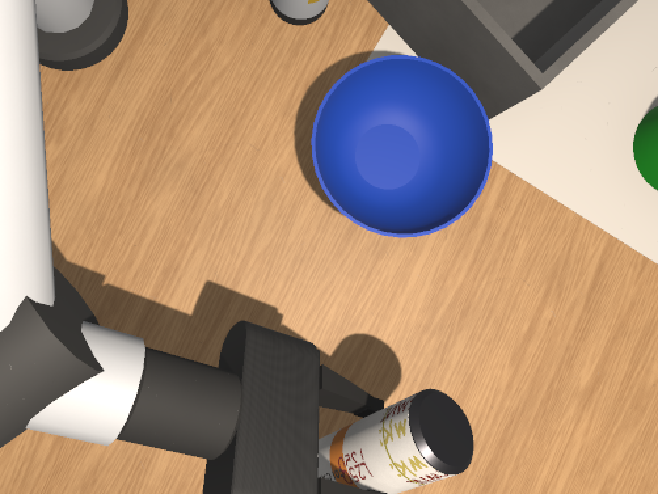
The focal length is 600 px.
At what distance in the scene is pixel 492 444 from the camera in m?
0.560

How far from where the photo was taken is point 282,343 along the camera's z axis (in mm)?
402

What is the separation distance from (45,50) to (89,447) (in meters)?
0.338

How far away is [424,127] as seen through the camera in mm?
548

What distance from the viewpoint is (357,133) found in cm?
54.2

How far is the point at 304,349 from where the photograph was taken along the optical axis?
0.411 metres

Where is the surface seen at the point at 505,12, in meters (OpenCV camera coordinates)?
(0.164, -0.219, 0.564)

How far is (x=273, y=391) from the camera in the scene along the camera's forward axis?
37.9 centimetres

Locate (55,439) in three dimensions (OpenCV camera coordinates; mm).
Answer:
(-234, 165, 511)

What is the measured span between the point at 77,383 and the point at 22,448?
0.880 ft

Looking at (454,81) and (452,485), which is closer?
(454,81)

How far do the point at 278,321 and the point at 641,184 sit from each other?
1.191ft

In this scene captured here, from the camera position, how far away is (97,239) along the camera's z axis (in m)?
0.517

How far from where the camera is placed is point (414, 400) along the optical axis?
0.385m

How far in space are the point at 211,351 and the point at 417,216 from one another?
0.215 metres

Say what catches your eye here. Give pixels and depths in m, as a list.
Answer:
- can [400, 446]: 0.379 m
- bowl [401, 146]: 0.548 m
